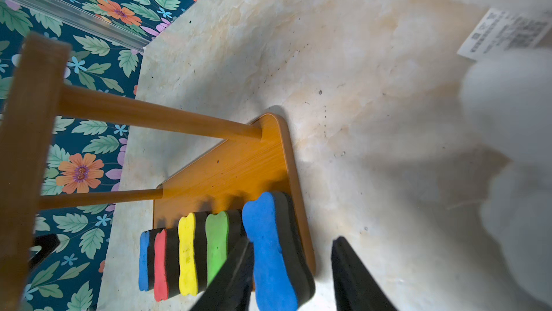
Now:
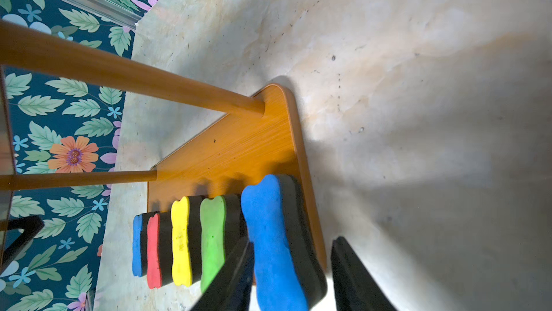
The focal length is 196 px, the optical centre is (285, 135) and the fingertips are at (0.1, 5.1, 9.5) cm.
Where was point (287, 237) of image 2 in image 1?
[281, 245]
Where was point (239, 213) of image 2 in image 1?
[241, 226]
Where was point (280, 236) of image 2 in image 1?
[275, 244]
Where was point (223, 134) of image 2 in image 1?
[225, 155]
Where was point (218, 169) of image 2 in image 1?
[220, 187]
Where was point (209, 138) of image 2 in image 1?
[213, 159]
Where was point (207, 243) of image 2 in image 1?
[212, 254]
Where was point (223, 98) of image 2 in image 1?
[227, 128]
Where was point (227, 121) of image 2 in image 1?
[229, 144]
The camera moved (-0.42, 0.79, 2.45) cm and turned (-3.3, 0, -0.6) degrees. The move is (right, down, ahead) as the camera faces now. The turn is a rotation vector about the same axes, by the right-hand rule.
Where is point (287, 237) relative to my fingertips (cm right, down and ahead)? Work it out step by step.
Match in image 1: (281, 245)
Lens distortion: small
With the camera's turn undone = (281, 245) rotated by (3.3, 0, 0.6) degrees = (280, 231)
Shift in x = 280 - 287 = -7 px, too small to triangulate
Depth ≈ 10.8 cm
Right of the camera ≈ 0.1 cm
Down from the camera ≈ 5.3 cm
Offset = (right, down, depth) - fingertips = (0.1, 5.3, 10.8) - (0.1, 5.1, 9.5) = (0.0, 0.2, 1.3) cm
Is that point where the fingertips would close? maybe
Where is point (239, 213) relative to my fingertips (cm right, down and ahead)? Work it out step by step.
Match in image 1: (241, 226)
Lens distortion: small
With the camera's turn undone = (241, 226) rotated by (3.3, 0, 0.6) degrees = (241, 212)
Shift in x = 241 - 239 = 2 px, too small to triangulate
Depth ≈ 15.5 cm
Right of the camera ≈ -3.6 cm
Down from the camera ≈ 5.8 cm
Offset = (right, down, depth) - fingertips = (-3.6, 5.8, 15.5) - (0.1, 5.1, 9.5) = (-3.7, 0.7, 6.0) cm
Is that point where the fingertips would close? no
